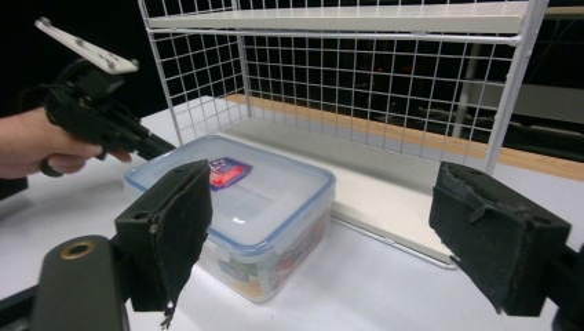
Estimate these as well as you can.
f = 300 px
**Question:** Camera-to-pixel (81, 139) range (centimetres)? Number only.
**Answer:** 32.8

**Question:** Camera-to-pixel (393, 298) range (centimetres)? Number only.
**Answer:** 24.1

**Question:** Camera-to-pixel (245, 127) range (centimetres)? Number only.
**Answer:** 52.8

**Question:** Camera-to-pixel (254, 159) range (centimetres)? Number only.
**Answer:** 31.1

